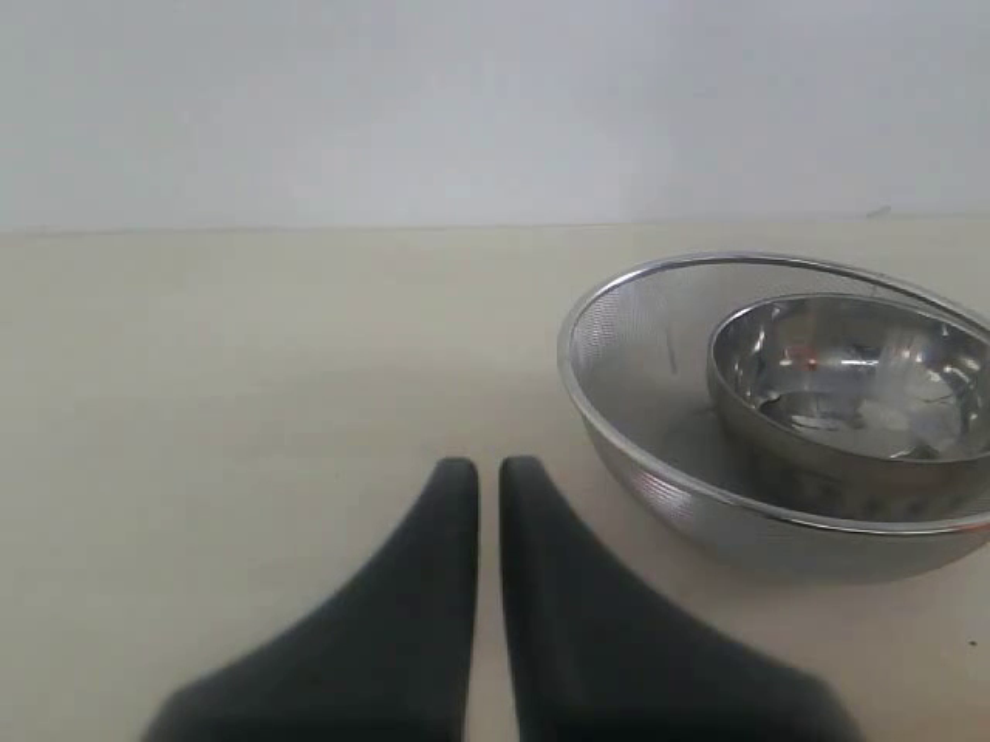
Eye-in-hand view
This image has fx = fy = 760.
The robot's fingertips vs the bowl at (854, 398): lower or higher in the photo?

The robot's fingertips are lower in the photo.

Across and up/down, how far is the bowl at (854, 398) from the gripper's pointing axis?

Go 17.8 centimeters to the right and 9.0 centimeters down.

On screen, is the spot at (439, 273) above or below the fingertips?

The spot at (439, 273) appears above the fingertips in the shot.

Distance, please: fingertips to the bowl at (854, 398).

That's about 31.6 centimeters.

